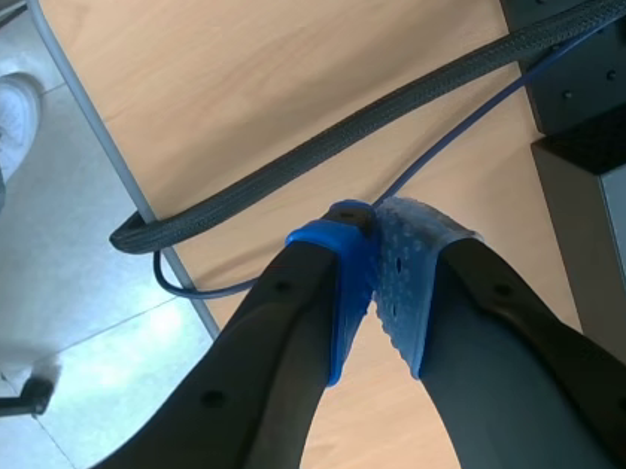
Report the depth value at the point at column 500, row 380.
8.5 cm

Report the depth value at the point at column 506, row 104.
36.4 cm

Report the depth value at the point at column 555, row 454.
7.1 cm

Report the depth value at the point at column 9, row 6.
95.9 cm

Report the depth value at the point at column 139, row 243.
34.8 cm

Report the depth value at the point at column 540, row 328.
8.0 cm

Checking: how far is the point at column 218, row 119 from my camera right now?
34.0 cm

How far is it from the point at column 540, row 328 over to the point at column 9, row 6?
110.3 cm

